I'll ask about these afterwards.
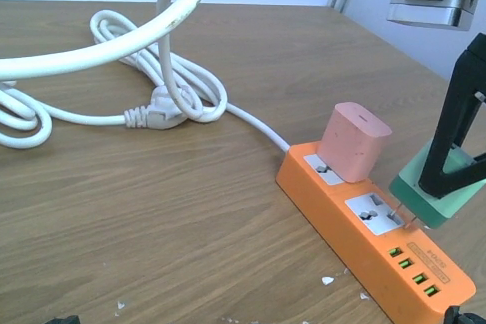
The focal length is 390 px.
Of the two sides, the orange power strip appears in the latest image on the right.
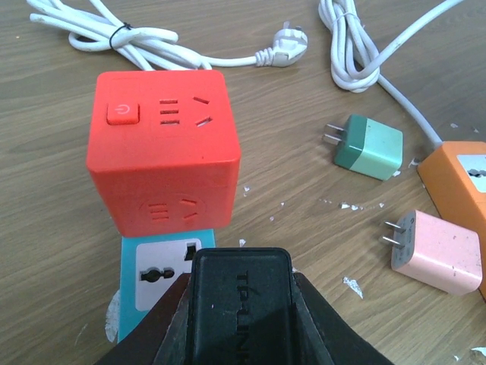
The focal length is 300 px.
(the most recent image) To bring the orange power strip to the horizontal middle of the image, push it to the left.
